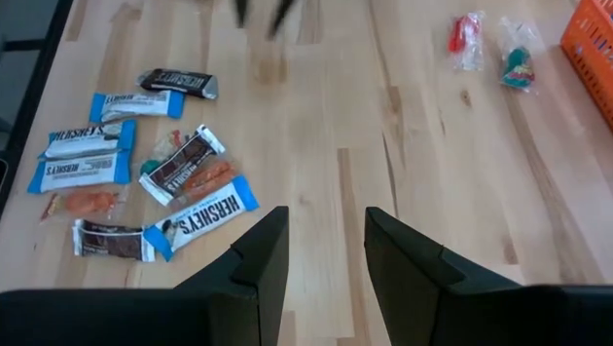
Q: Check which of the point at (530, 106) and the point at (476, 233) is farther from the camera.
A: The point at (530, 106).
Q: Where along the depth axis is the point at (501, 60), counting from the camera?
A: 0.315 m.
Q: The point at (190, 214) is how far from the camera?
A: 0.262 m.
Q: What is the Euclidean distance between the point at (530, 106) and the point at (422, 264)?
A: 0.302 m.
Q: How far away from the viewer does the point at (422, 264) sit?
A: 0.068 m.
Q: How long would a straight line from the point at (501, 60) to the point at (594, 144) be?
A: 0.111 m.
